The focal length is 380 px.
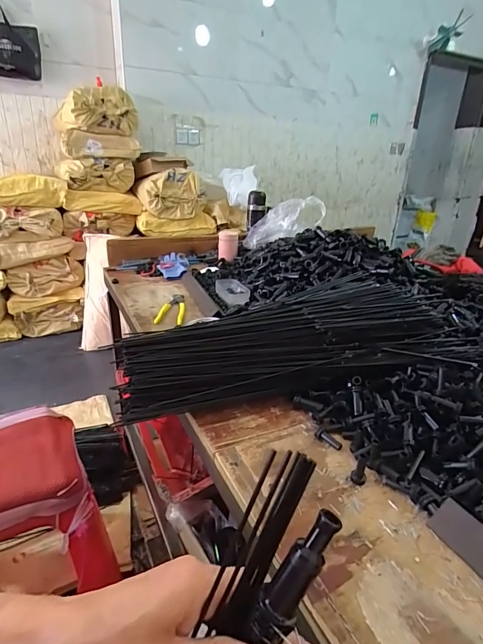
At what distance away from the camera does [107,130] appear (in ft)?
6.458

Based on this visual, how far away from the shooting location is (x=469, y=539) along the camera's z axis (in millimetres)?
383

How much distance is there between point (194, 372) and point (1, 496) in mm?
499

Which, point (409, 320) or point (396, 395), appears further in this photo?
point (409, 320)

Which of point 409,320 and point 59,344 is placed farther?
point 59,344

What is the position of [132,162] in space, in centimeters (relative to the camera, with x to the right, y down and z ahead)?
(-60.4, -88.3, 210.2)

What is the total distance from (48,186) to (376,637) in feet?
7.362

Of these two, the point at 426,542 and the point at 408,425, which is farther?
the point at 408,425

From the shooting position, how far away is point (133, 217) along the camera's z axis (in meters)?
2.173

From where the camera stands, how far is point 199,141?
2.452 m

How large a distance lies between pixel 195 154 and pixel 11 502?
2310 millimetres

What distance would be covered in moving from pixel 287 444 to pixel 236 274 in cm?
68.2

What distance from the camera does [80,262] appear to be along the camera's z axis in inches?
85.59

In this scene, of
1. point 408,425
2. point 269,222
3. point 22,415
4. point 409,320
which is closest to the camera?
point 408,425

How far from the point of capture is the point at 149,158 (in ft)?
7.034

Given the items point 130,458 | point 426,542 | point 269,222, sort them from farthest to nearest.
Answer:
point 130,458
point 269,222
point 426,542

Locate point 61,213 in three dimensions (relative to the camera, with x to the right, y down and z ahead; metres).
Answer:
(-0.985, -0.596, 2.077)

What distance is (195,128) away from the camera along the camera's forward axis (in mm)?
2381

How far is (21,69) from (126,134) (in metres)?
0.736

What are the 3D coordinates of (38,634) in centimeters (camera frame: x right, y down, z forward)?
(-11.1, 17.0, 21.0)

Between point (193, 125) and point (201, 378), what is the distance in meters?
2.247

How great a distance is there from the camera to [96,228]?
2.131 m

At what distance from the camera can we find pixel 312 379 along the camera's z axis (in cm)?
58.4
